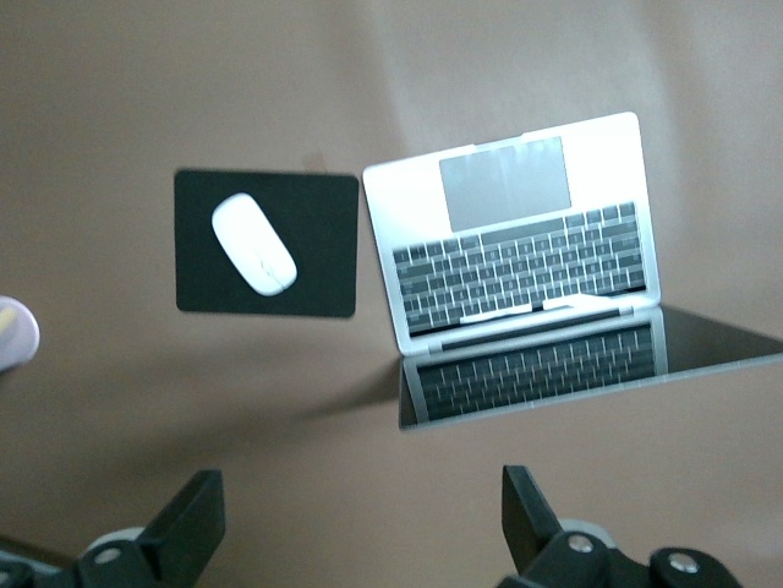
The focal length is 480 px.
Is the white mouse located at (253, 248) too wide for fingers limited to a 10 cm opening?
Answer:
no
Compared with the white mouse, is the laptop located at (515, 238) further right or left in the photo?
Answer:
right
